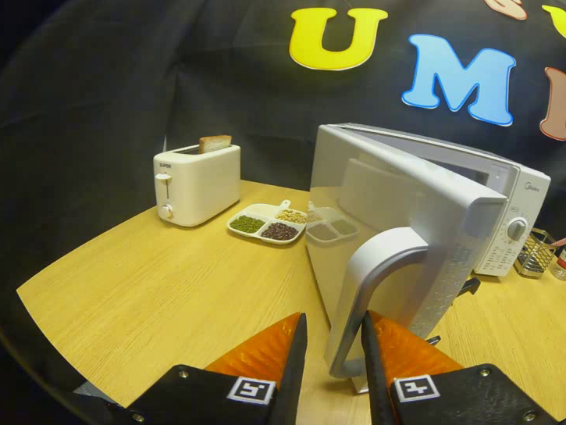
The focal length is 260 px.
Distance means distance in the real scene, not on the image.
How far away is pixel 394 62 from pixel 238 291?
2.586ft

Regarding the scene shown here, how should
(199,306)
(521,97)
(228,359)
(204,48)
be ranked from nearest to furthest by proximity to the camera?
(228,359) < (199,306) < (521,97) < (204,48)

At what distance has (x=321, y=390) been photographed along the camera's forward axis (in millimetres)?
197

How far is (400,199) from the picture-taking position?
139mm

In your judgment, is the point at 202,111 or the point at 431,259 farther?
the point at 202,111

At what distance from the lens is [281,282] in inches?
14.58

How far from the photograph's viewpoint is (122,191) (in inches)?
30.80

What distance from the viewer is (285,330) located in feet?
0.387

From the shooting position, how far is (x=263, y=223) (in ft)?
1.790

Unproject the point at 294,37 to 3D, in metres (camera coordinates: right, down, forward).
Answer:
(-0.001, -0.665, 0.660)

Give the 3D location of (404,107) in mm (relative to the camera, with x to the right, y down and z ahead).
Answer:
(343, -362, 633)

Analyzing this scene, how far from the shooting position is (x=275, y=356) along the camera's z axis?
0.094 meters

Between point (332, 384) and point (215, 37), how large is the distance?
3.728ft

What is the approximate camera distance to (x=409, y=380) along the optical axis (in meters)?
0.059

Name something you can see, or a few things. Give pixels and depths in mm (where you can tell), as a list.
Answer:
- white microwave (520,193): 270 mm
- wire basket (535,255)
- white divided plate (268,223): 546 mm
- wooden table (157,298): 320 mm
- white toaster (196,183): 485 mm

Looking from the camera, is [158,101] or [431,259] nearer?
[431,259]

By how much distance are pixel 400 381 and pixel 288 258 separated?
373mm

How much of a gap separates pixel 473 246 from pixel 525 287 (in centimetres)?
45.3
